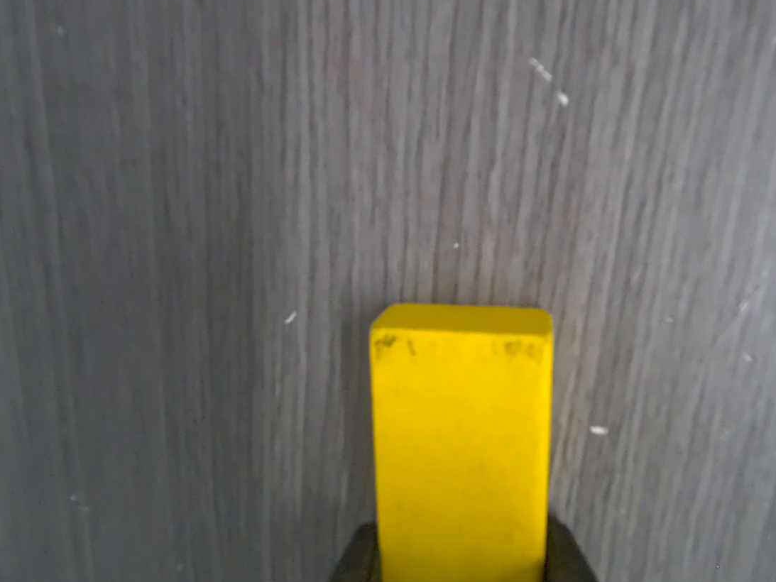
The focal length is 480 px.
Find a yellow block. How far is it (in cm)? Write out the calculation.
Location: (458, 361)
Endpoints: (378, 515), (547, 515)
Size in pixels = 547 - 378 = 169 px
True size: about 2.7 cm
Distance from the camera = focal length * true size / size in pixels = 480 * 2.7 / 169 = 7.7 cm
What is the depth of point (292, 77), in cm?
8.3
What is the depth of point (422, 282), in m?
0.085
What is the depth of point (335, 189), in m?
0.084
